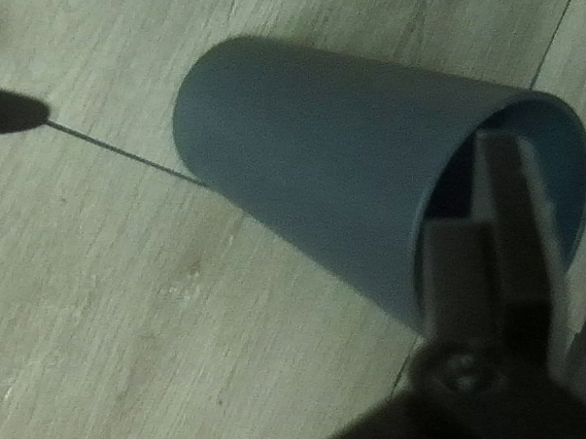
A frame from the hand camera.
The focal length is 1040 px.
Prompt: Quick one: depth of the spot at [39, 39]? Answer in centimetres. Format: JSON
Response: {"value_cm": 37.0}

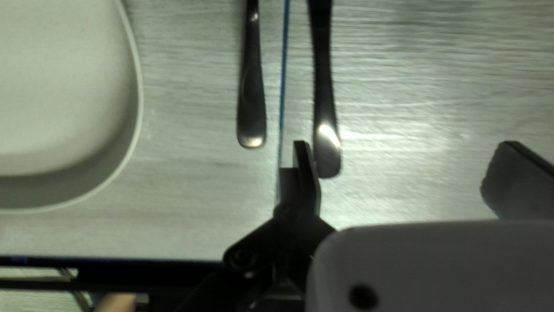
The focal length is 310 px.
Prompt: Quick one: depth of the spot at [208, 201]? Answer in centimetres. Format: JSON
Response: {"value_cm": 25.6}

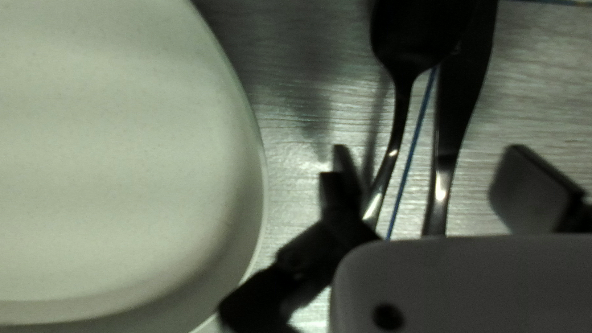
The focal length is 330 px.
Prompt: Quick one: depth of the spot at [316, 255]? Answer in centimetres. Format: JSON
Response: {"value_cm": 10.5}

